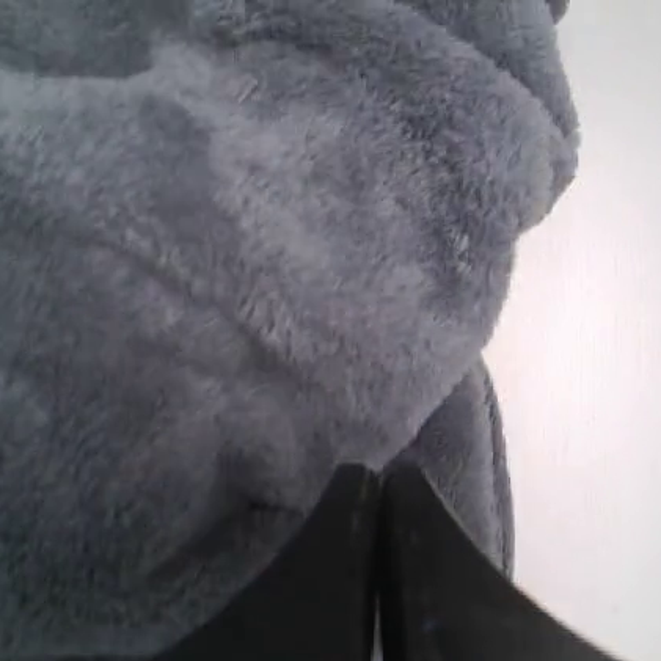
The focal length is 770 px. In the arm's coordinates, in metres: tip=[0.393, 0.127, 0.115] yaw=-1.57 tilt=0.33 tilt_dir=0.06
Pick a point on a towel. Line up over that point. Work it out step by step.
Towel: at (190, 242)
Where the gripper would land: (373, 439)
Gap right in the picture ≈ -0.040 m
Gap up in the picture ≈ 0.053 m
Picture right, in the arm's axes = (cos(yaw), sin(yaw)) = (cos(-1.57), sin(-1.57)) = (0.001, -1.000)
Picture up, in the arm's axes = (-sin(yaw), cos(yaw)) = (1.000, 0.001)
Move = gap right × picture right + gap up × picture up = -0.040 × (0.001, -1.000) + 0.053 × (1.000, 0.001) = (0.053, 0.040) m
Goal = tip + move = (0.393, 0.127) + (0.053, 0.040) = (0.446, 0.167) m
Distance to move = √(0.053² + 0.040²) = 0.066 m
Already lined up (within 0.02 m)? 0.066 ≥ 0.02, so no
